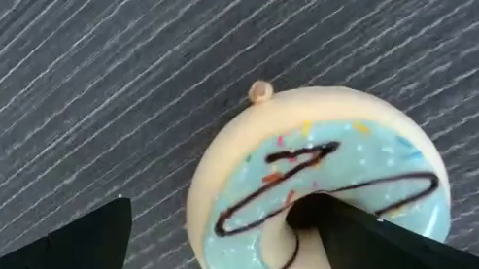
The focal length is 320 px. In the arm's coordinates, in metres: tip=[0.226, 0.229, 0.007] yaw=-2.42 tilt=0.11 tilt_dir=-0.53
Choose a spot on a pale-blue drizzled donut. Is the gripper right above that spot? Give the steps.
Pale-blue drizzled donut: at (253, 194)
Going straight down, the gripper lands at: (227, 213)
Error right in the image ≈ 0.006 m
Error up in the image ≈ 0.013 m
Image right, in the arm's axes = (cos(yaw), sin(yaw)) = (cos(-2.42), sin(-2.42)) = (-0.751, -0.661)
Image up, in the arm's axes = (-sin(yaw), cos(yaw)) = (0.661, -0.751)
Move = error right · image right + error up · image up = 0.006 · (-0.751, -0.661) + 0.013 · (0.661, -0.751) = (0.004, -0.014) m
Goal = tip + move = (0.226, 0.229) + (0.004, -0.014) = (0.230, 0.215) m
Distance to move = √(0.004² + (-0.014)²) = 0.015 m
Lined up (within 0.02 m)? 0.015 < 0.02, so yes
